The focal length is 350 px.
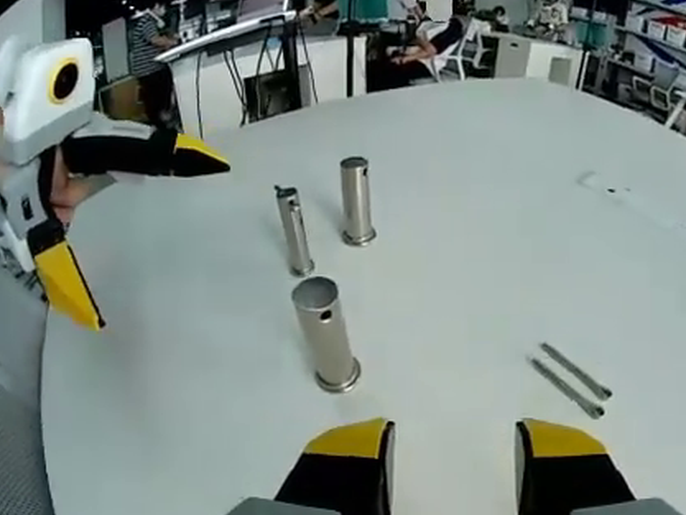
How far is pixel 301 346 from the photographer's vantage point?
0.200m

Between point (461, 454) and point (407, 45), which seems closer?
point (461, 454)

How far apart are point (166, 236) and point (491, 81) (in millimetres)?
789

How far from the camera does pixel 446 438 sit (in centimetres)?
14.6

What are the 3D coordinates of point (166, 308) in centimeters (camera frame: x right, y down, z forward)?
(-13.5, 3.6, 23.8)

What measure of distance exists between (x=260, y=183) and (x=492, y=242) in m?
0.246

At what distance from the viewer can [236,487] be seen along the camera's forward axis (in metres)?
0.139

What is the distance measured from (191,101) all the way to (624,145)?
2.089m

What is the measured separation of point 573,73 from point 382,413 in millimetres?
4147

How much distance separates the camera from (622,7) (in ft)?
6.570

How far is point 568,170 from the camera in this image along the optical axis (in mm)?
344

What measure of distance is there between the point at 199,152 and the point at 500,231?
24.5cm

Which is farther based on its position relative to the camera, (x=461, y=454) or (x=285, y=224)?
(x=285, y=224)

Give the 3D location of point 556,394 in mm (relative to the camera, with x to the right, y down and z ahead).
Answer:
(110, 74, 150)

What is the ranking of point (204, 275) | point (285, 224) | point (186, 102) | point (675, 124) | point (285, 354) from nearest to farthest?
1. point (285, 354)
2. point (285, 224)
3. point (204, 275)
4. point (186, 102)
5. point (675, 124)

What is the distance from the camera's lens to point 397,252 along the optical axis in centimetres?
25.5

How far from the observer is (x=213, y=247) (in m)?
0.287

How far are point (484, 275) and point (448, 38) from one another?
254.4cm

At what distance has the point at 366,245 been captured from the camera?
0.265 meters

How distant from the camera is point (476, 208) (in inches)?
11.43

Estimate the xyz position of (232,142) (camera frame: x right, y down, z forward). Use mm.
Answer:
(-173, -169, 488)

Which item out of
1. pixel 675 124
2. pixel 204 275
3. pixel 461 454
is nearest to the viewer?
pixel 461 454

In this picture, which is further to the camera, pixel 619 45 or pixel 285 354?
pixel 619 45
